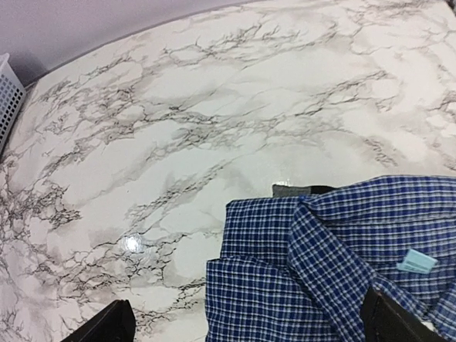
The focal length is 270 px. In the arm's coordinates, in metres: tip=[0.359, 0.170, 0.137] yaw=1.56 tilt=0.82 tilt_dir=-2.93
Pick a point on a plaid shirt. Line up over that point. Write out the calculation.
Plaid shirt: pixel (294, 273)
Spot straight below the gripper: (270, 298)
Offset right in the picture ≈ 0.016 m
Offset up in the picture ≈ 0.017 m
Picture right, in the arm's axes = (cos(yaw), sin(yaw)) = (cos(1.56), sin(1.56)) = (0.011, 1.000)
Picture up, in the arm's axes = (-sin(yaw), cos(yaw)) = (-1.000, 0.011)
Move = offset right · picture right + offset up · picture up = 0.016 · (0.011, 1.000) + 0.017 · (-1.000, 0.011) = (-0.017, 0.016) m
Target = tip + move = (0.359, 0.170) + (-0.017, 0.016) = (0.342, 0.186) m
Length of the move = √((-0.017)² + 0.016²) = 0.023 m
Lined up already (within 0.02 m)? 0.023 ≥ 0.02, so no
